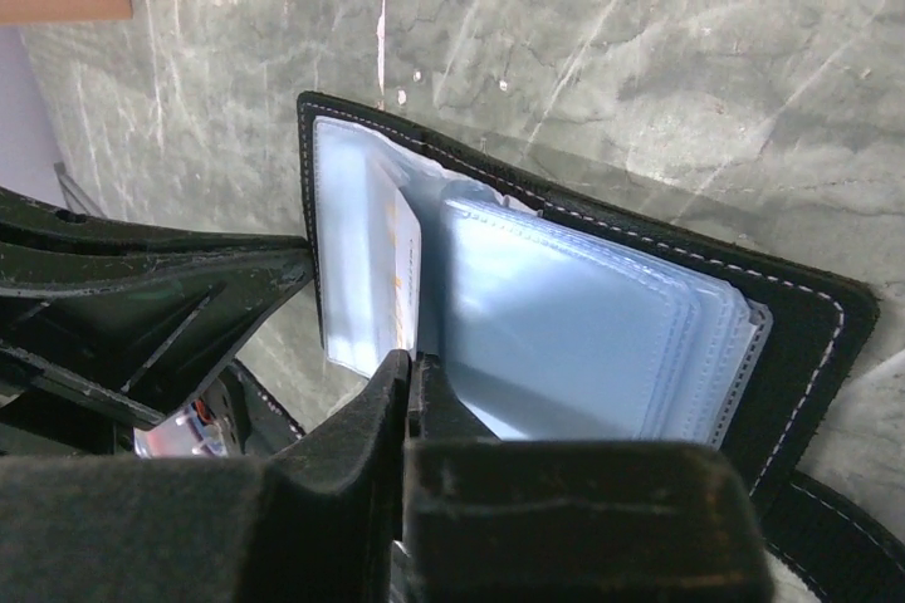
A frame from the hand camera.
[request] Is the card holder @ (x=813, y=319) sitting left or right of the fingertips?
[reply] right
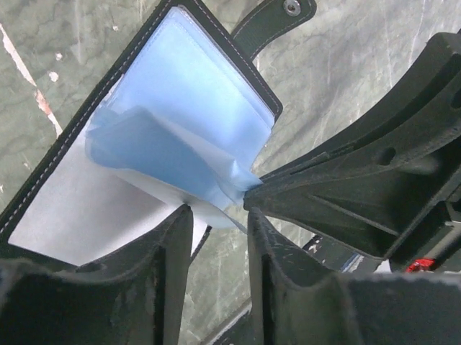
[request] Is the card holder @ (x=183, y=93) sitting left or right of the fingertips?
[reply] left
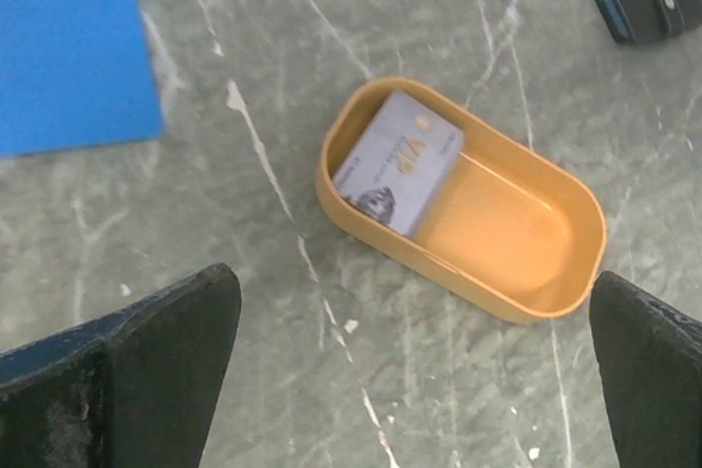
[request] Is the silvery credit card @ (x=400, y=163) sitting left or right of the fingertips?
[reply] left
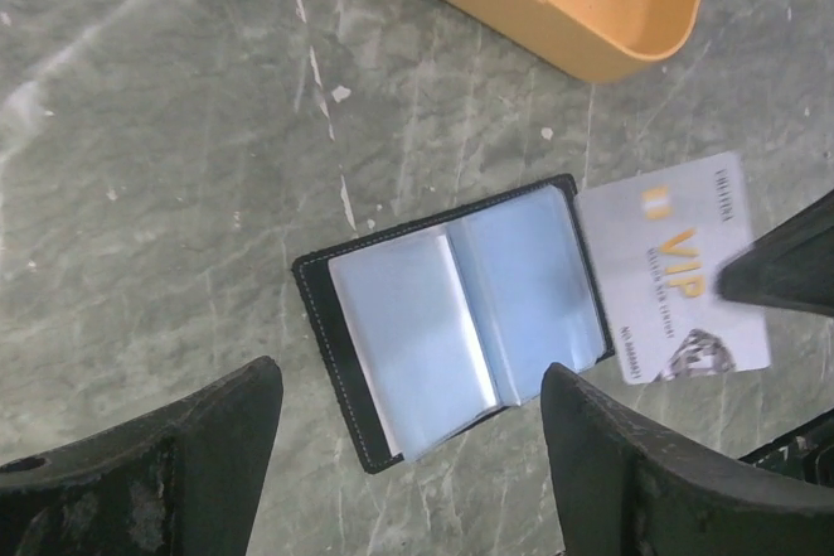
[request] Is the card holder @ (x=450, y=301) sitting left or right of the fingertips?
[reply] right
